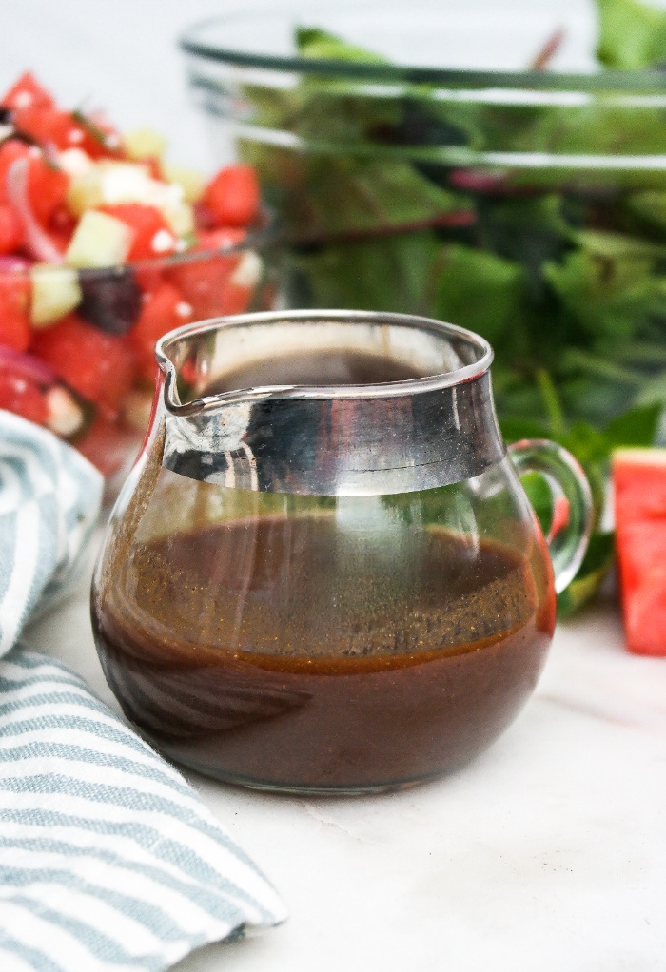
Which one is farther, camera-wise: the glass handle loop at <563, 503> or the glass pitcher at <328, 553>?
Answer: Probably the glass handle loop.
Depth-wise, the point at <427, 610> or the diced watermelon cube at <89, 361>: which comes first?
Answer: The point at <427, 610> is closer to the camera.
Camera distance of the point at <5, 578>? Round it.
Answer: The camera is 39 centimeters from the point at <5, 578>.
